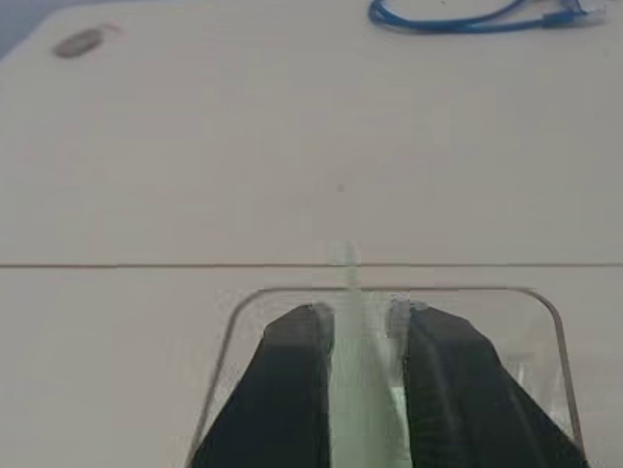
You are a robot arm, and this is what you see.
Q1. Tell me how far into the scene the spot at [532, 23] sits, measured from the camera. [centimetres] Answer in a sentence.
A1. I'd say 45.2 cm.

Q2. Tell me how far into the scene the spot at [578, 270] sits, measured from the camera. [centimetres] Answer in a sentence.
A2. I'd say 26.5 cm.

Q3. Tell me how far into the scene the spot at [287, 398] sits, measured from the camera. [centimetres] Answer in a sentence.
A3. I'd say 6.8 cm.

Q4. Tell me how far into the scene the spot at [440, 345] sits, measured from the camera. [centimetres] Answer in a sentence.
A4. I'd say 7.7 cm.

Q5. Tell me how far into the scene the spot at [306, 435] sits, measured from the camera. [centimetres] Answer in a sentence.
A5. I'd say 6.2 cm.

